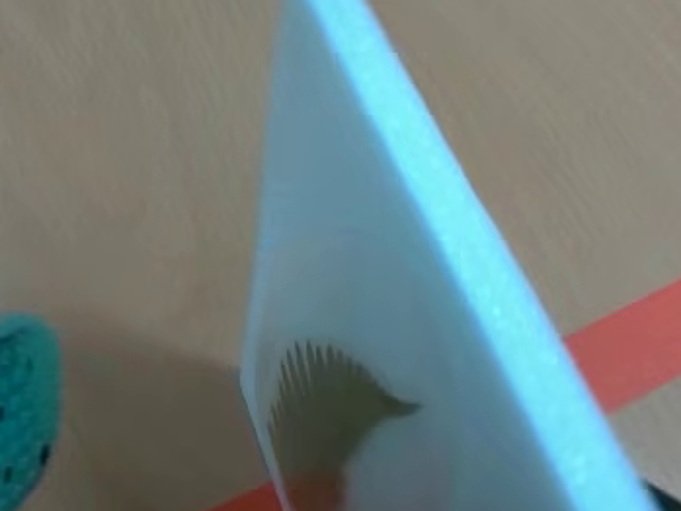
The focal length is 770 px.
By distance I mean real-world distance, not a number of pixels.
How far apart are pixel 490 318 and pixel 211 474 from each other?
0.115 metres

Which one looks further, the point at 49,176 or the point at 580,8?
the point at 580,8

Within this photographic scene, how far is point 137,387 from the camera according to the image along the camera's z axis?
0.565 feet

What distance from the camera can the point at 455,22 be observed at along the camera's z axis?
9.40 inches

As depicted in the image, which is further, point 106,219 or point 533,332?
point 106,219

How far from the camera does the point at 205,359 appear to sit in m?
0.177

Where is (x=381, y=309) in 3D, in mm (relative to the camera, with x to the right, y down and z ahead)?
(4, 6, 83)

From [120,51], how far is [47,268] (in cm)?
7.2

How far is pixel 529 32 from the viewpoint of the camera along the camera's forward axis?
0.240 meters

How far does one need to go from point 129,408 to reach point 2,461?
1.92 inches

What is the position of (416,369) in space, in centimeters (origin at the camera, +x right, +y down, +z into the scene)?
(0.8, 1.2, 7.9)

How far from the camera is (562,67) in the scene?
234 mm

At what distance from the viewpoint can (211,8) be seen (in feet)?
0.759

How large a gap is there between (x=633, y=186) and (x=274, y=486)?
12.7cm

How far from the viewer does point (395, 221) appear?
74mm

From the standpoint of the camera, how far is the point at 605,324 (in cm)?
19.3

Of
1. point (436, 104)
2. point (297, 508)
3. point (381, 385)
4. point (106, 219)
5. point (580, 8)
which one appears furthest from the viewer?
point (580, 8)
